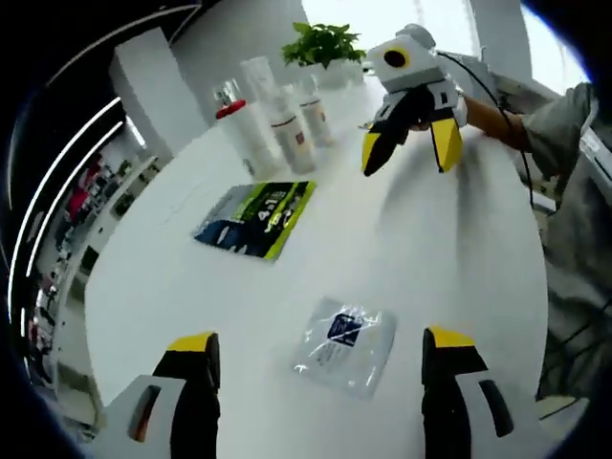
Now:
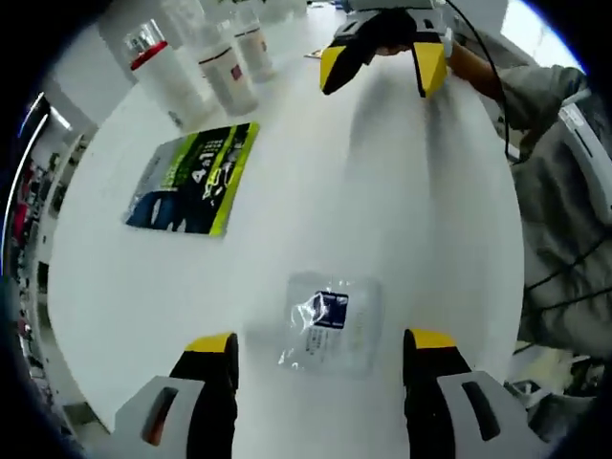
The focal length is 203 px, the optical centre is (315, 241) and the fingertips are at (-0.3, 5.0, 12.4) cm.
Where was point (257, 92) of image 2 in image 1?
[317, 156]
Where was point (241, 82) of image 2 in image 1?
[304, 147]
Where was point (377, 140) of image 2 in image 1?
[410, 203]
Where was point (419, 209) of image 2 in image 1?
[441, 258]
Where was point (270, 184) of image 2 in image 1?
[318, 230]
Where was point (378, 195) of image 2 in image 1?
[404, 246]
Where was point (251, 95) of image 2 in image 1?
[312, 159]
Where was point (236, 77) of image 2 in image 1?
[300, 142]
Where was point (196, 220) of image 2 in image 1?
[256, 246]
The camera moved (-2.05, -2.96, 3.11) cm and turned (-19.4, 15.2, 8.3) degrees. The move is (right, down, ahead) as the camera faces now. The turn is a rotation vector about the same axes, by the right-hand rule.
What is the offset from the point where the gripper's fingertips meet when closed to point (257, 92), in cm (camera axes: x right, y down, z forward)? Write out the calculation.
Match in image 1: (317, 156)
Lens distortion: too large to triangulate
Depth: about 19.3 cm
Right of the camera: about -7.1 cm
Down from the camera: about -18.4 cm
From the fingertips = (right, down, depth) - fingertips = (-7.1, -18.4, 19.3) - (-0.3, 5.0, 12.4) = (-6.8, -23.4, 6.9) cm
Is that point where the fingertips would close? no
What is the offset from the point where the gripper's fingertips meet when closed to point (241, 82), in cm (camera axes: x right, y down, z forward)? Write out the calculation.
Match in image 1: (304, 147)
Lens distortion: too large to triangulate
Depth: about 14.6 cm
Right of the camera: about -7.4 cm
Down from the camera: about -15.8 cm
From the fingertips = (right, down, depth) - fingertips = (-7.4, -15.8, 14.6) - (-0.3, 5.0, 12.4) = (-7.1, -20.8, 2.2) cm
Is that point where the fingertips would close? no
